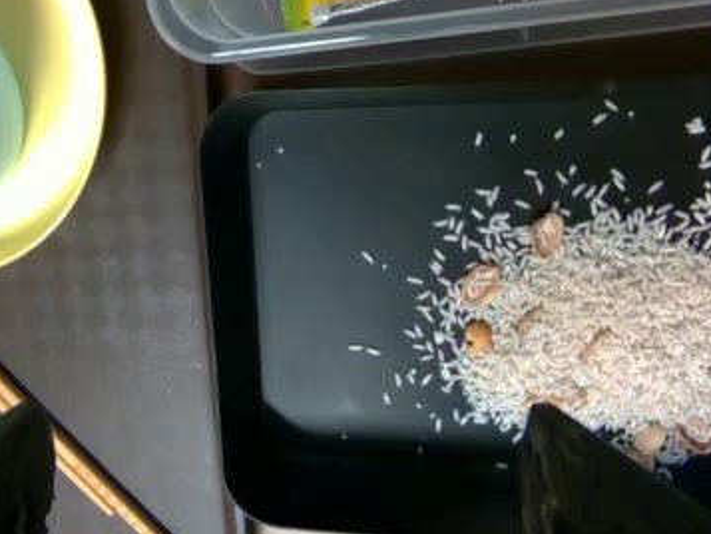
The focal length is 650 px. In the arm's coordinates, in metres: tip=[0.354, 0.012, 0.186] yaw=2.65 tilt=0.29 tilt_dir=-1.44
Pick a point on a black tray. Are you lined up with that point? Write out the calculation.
Black tray: at (335, 166)
Where the gripper would land: (358, 218)
Gap right in the image ≈ -0.011 m
Gap up in the image ≈ 0.023 m
Image right, in the arm's axes = (cos(yaw), sin(yaw)) = (cos(2.65), sin(2.65)) = (-0.882, 0.472)
Image up, in the arm's axes = (-sin(yaw), cos(yaw)) = (-0.472, -0.882)
Move = gap right · image right + gap up · image up = -0.011 · (-0.882, 0.472) + 0.023 · (-0.472, -0.882) = (-0.001, -0.025) m
New position = tip + move = (0.354, 0.012) + (-0.001, -0.025) = (0.353, -0.013) m
Distance to move = √((-0.001)² + (-0.025)²) = 0.025 m
Lined up (within 0.02 m)? 0.025 ≥ 0.02, so no
